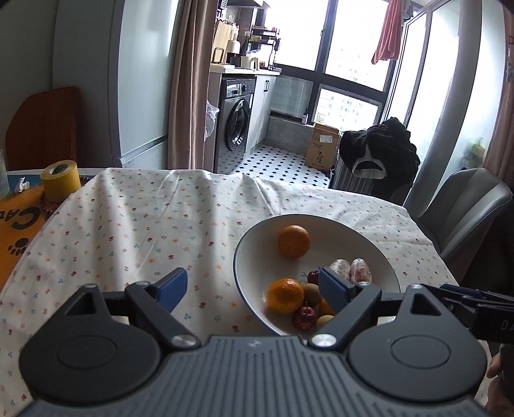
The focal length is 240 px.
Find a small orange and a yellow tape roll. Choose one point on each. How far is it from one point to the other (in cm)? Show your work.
Small orange: pixel (284, 296), depth: about 22.6 cm
Yellow tape roll: pixel (59, 178), depth: about 31.3 cm
Offset in the image plane: about 39.6 cm
Depth offset = 31.3 - 22.6 = 8.7 cm
Straight-line distance = sqrt(offset in the image plane^2 + depth offset^2) = sqrt(39.6^2 + 8.7^2) = 40.5 cm
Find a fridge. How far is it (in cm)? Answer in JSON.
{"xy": [113, 48], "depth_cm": 58.0}
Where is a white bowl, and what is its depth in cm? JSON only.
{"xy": [259, 264], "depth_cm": 28.5}
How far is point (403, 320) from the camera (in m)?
0.06
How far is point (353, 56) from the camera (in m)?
2.03
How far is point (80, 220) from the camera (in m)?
0.30
